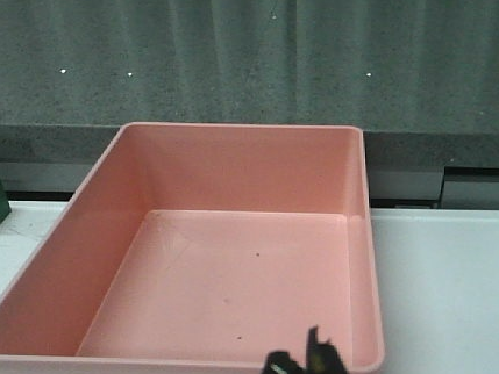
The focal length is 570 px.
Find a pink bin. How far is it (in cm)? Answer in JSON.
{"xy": [186, 372], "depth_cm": 32.1}
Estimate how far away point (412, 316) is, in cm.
49.5
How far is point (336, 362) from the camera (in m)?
0.11
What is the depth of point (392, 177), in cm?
62.9
